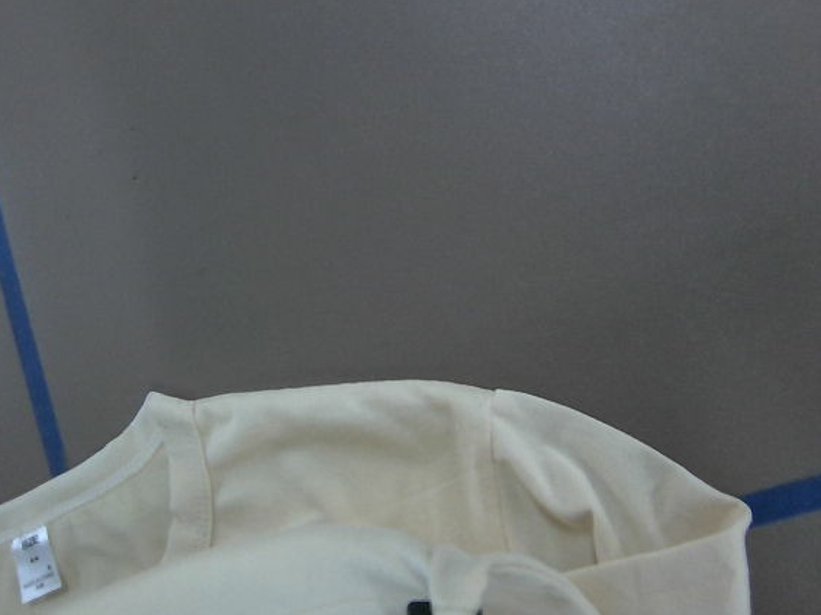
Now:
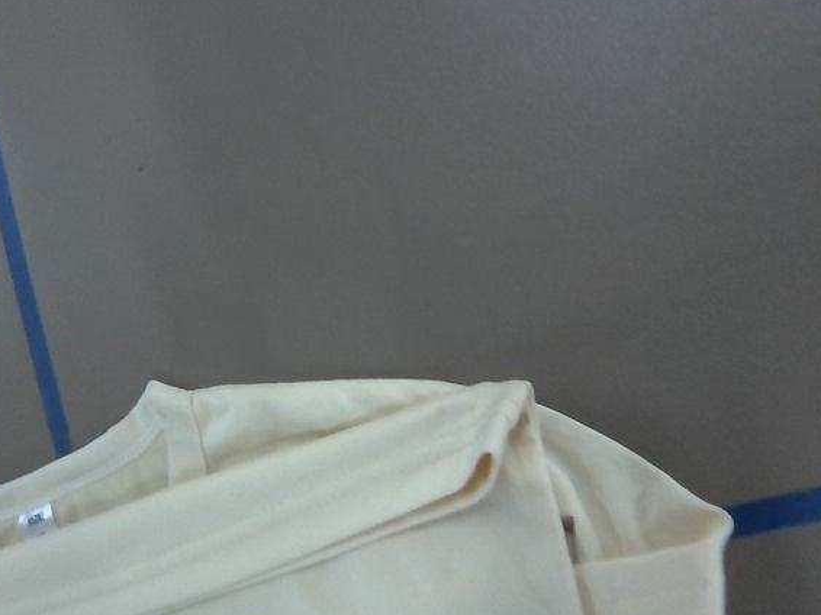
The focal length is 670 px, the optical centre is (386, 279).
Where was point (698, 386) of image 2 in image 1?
[705, 371]
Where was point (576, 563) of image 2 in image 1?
[593, 554]
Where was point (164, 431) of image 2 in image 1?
[165, 443]
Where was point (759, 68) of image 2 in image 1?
[749, 59]
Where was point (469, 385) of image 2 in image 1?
[477, 386]
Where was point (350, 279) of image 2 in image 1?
[352, 280]
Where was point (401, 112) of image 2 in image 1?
[398, 113]
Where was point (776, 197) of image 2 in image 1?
[772, 183]
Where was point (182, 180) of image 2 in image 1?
[177, 188]
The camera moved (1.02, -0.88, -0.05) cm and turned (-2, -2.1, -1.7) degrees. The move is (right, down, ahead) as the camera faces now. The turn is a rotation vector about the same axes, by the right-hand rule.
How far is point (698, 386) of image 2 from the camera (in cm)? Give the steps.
Match in image 1: (705, 371)
Lens distortion: small
Corrected for the turn = (705, 371) rotated by (2, 2.1, 1.7) degrees = (732, 359)
Shift in x = 732 - 698 = 34 px
Pixels from centre = 732 - 386 = 346 px
Depth = (focal length * move right - pixels from centre * move ahead) / shift = (670 * 1.02 - 346 * (-0.05)) / 34 = (683.4 - (-17.3)) / 34 = 700.7 / 34 = 20.6 cm
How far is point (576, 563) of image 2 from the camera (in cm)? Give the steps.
Match in image 1: (593, 554)
Lens distortion: small
Corrected for the turn = (593, 554) rotated by (2, 2.1, 1.7) degrees = (609, 536)
Shift in x = 609 - 576 = 33 px
Pixels from centre = 609 - 386 = 223 px
Depth = (focal length * move right - pixels from centre * move ahead) / shift = (670 * 1.02 - 223 * (-0.05)) / 33 = (683.4 - (-11.15)) / 33 = 694.55 / 33 = 21.0 cm
